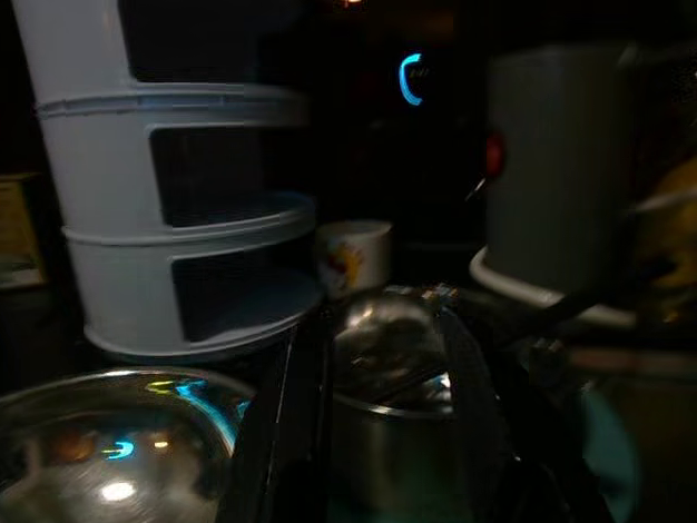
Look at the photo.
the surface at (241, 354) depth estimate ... 15.6 in
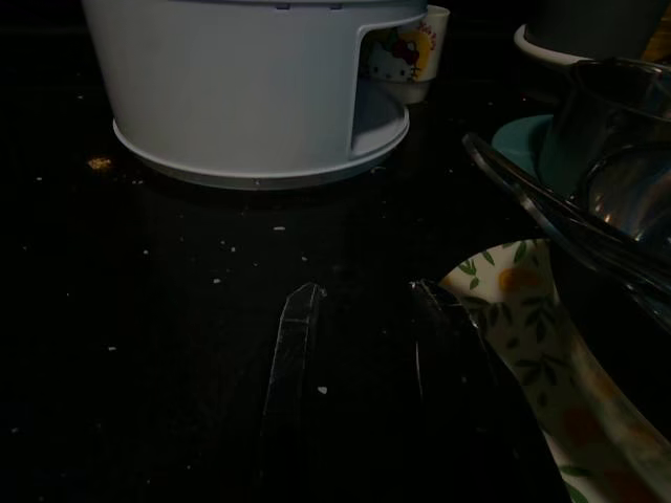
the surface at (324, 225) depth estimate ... 9.9 in
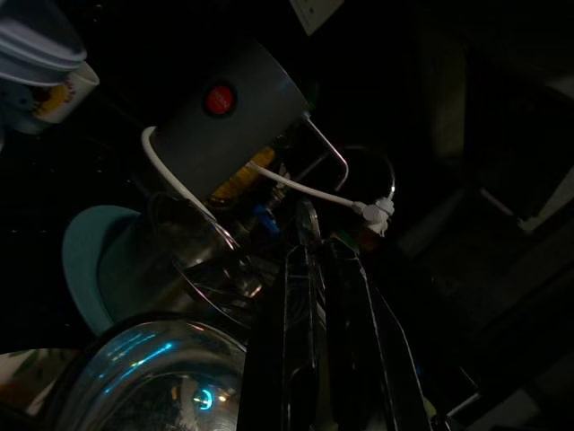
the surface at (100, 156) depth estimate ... 17.3 in
